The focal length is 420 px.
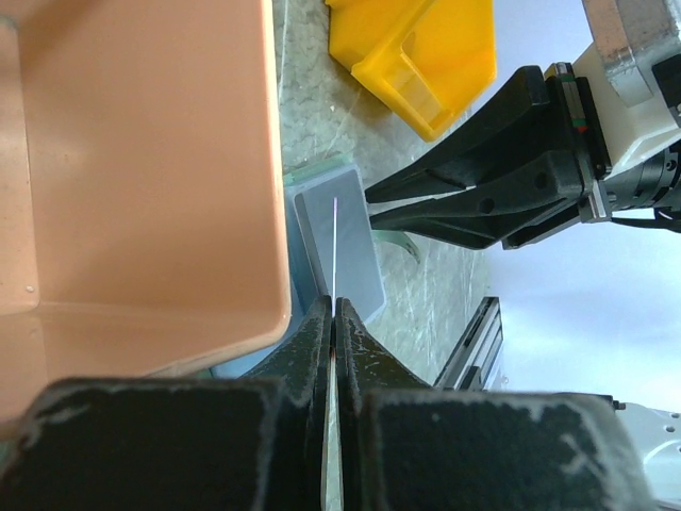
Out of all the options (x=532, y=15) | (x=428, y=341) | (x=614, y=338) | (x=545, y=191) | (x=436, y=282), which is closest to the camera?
(x=545, y=191)

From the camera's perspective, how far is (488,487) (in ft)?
0.109

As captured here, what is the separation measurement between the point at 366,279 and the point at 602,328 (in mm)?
535

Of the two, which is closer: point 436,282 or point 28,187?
point 28,187

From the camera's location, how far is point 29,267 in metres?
0.121

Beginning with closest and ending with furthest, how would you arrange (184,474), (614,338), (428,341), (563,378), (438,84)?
(184,474) → (438,84) → (428,341) → (614,338) → (563,378)

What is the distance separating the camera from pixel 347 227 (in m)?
0.229

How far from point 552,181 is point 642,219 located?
10.4 cm

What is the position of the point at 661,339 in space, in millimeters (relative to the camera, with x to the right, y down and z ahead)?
(453, 114, 580)

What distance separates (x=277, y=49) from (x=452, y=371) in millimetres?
373

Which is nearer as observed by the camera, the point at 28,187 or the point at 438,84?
the point at 28,187

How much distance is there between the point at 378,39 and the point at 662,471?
377 mm

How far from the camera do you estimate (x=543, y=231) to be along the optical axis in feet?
0.772

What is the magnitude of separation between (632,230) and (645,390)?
0.799ft

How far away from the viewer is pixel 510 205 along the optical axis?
0.203 metres

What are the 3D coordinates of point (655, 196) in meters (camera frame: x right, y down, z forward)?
(0.175, -0.034, 0.228)

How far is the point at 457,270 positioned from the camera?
1.577ft

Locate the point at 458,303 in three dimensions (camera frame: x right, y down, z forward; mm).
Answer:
(137, 53, 480)

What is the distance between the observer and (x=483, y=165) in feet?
0.792

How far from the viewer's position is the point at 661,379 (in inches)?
23.38

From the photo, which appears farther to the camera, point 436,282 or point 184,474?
point 436,282

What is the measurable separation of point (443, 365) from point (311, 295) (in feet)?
0.860

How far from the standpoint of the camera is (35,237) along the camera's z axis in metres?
0.122
